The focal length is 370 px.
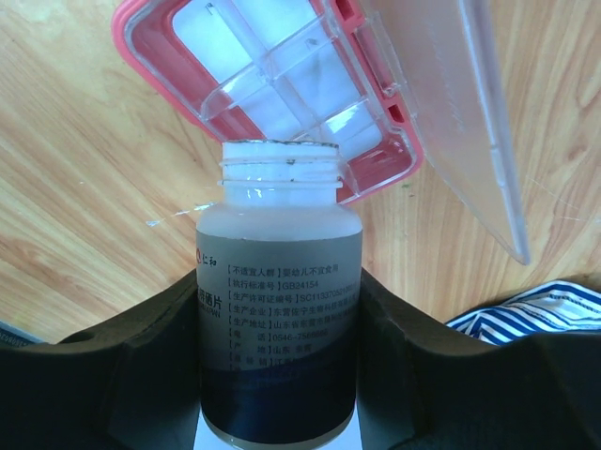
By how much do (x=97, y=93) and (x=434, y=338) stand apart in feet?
0.45

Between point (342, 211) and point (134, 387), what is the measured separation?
65 millimetres

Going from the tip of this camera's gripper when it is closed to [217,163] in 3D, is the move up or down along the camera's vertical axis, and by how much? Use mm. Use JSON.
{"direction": "up", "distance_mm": 46}

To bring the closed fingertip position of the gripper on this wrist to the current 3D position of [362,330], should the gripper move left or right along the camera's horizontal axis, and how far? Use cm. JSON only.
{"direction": "right", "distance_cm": 2.5}

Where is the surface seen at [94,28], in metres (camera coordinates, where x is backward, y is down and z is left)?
(-0.117, -0.063, 0.066)

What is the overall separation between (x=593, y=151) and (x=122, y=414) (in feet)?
0.77

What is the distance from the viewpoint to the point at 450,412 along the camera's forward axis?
0.05 metres

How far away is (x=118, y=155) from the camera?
0.512 feet

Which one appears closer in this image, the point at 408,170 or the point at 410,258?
the point at 408,170

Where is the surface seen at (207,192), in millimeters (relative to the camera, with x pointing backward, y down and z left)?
(-179, -15, 45)

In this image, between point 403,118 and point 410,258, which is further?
point 410,258

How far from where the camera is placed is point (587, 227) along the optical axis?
0.24 m

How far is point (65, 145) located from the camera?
0.15 meters

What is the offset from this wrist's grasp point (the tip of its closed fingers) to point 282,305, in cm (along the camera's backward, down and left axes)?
(5.8, 0.1, -0.3)

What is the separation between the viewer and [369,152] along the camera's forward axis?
0.16 metres

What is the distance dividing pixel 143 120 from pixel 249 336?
100 millimetres

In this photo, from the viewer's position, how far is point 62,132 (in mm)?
144

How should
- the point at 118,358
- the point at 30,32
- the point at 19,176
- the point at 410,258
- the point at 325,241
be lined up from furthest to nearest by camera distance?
1. the point at 410,258
2. the point at 19,176
3. the point at 30,32
4. the point at 325,241
5. the point at 118,358

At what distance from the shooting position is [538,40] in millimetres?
138

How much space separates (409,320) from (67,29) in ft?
0.45

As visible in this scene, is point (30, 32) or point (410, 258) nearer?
point (30, 32)

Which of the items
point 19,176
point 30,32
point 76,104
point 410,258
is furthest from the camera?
point 410,258

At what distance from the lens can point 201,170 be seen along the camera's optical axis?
0.17 m

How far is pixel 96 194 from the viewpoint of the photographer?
6.74 inches

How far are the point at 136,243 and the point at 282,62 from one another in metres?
0.13

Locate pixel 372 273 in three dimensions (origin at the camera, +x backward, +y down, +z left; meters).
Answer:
(-0.259, 0.036, -0.053)

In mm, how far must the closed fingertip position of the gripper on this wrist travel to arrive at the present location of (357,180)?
53
